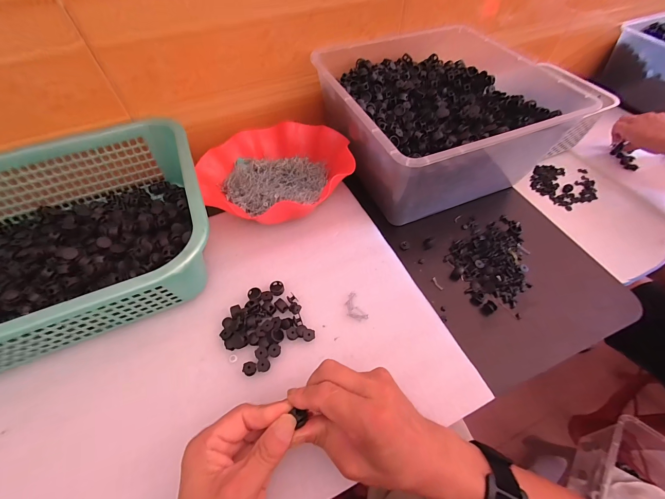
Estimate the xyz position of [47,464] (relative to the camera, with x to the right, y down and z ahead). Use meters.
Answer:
(-0.304, 0.229, 0.314)

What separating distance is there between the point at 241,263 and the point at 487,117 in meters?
0.427

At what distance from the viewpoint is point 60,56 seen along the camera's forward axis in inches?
14.09

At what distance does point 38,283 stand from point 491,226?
1.990 feet

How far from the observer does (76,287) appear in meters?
0.350

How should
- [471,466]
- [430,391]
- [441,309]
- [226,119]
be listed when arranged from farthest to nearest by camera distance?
[226,119] → [441,309] → [430,391] → [471,466]

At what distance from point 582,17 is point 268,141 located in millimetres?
841

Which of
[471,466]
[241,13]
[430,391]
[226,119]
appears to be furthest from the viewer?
[226,119]

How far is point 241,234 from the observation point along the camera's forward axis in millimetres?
408

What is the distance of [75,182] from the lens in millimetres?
443

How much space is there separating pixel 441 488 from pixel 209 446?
183mm

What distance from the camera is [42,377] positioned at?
328mm

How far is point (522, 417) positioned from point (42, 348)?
3.975 ft

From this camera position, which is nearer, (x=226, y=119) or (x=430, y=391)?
(x=430, y=391)

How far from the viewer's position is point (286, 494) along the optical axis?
0.258 metres

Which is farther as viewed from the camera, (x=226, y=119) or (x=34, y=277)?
(x=226, y=119)

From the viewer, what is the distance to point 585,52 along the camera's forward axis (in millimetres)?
779

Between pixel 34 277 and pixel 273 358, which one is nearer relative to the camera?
pixel 273 358

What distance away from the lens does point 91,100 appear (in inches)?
15.90

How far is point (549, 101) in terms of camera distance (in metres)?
0.433

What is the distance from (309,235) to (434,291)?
0.183m

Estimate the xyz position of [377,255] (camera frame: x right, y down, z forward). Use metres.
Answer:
(0.060, 0.008, 0.391)

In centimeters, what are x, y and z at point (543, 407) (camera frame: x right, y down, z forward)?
(69.9, 52.3, 97.2)
